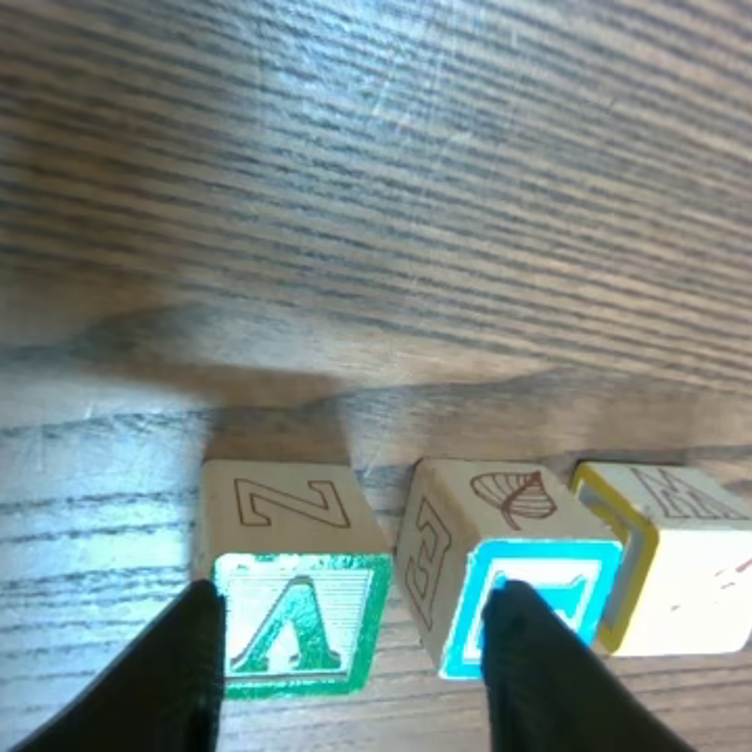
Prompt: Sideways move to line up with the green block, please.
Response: Left 0.006 m

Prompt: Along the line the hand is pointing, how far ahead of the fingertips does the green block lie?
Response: 0.012 m

